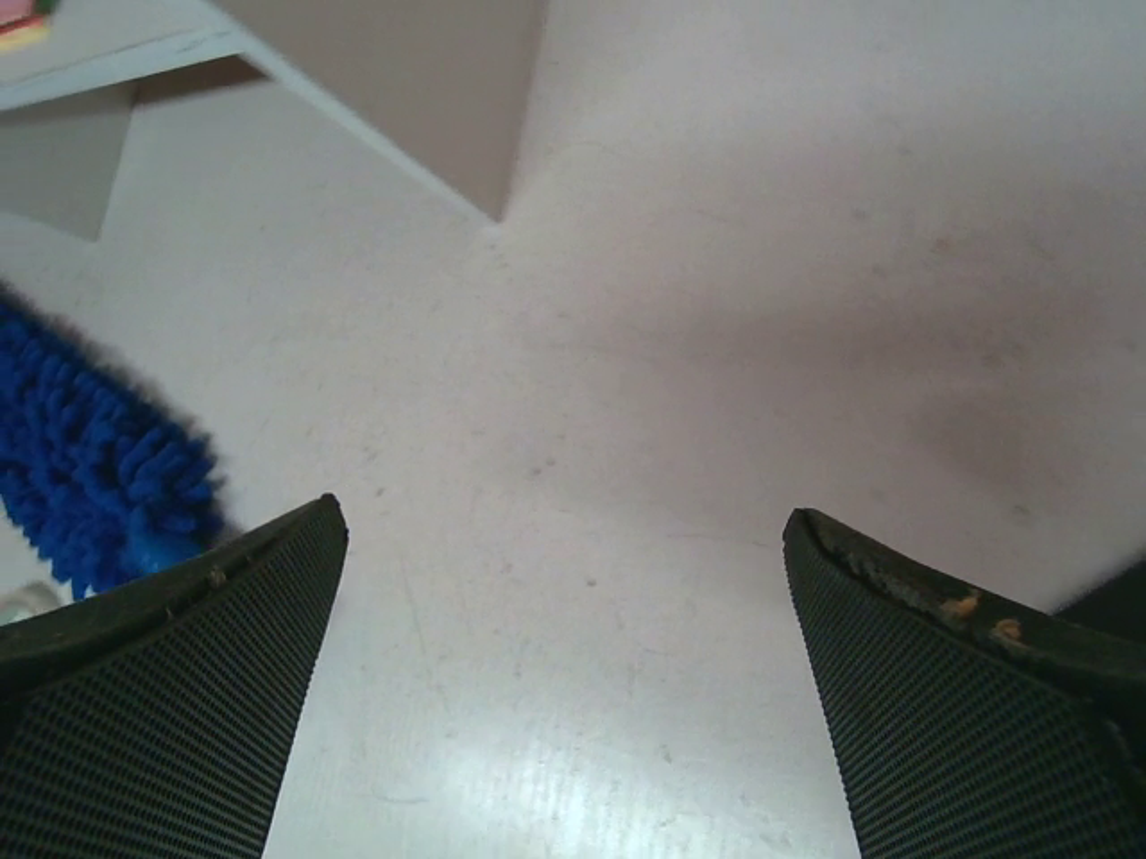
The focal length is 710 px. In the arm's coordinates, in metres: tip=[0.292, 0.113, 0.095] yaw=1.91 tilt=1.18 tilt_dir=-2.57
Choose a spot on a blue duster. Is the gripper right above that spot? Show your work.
Blue duster: pixel (104, 487)
Where the gripper would land: (694, 553)
Offset right in the image ≈ -0.273 m
Offset up in the image ≈ 0.034 m
Image right, in the arm's axes = (cos(yaw), sin(yaw)) = (cos(1.91), sin(1.91)) = (-0.333, 0.943)
Image up, in the arm's axes = (-sin(yaw), cos(yaw)) = (-0.943, -0.333)
Move = offset right × image right + offset up × image up = -0.273 × (-0.333, 0.943) + 0.034 × (-0.943, -0.333) = (0.059, -0.269) m
Target = tip + move = (0.292, 0.113) + (0.059, -0.269) = (0.351, -0.156) m
Distance to move = √(0.059² + (-0.269)²) = 0.275 m
Lined up (within 0.02 m)? 0.275 ≥ 0.02, so no
